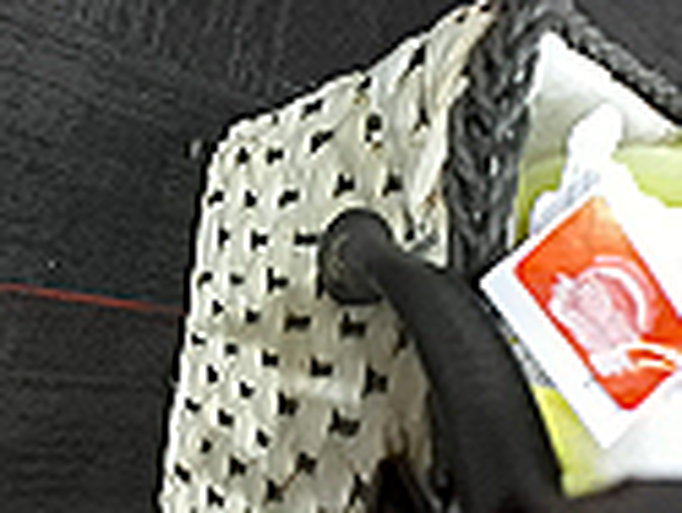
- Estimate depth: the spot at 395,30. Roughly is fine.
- 52cm
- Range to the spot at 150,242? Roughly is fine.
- 39cm
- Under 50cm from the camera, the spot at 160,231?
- yes
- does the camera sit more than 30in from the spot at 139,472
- no
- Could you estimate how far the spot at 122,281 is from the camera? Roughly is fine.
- 38cm
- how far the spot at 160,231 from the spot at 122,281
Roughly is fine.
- 5cm
